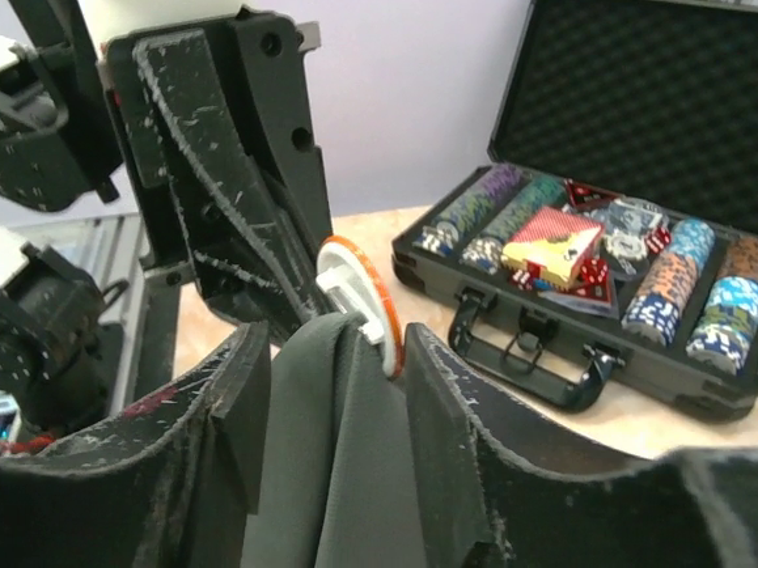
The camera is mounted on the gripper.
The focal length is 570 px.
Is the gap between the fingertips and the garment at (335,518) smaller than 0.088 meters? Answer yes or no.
yes
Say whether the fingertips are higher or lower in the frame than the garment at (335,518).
higher
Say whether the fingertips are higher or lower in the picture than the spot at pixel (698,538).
higher
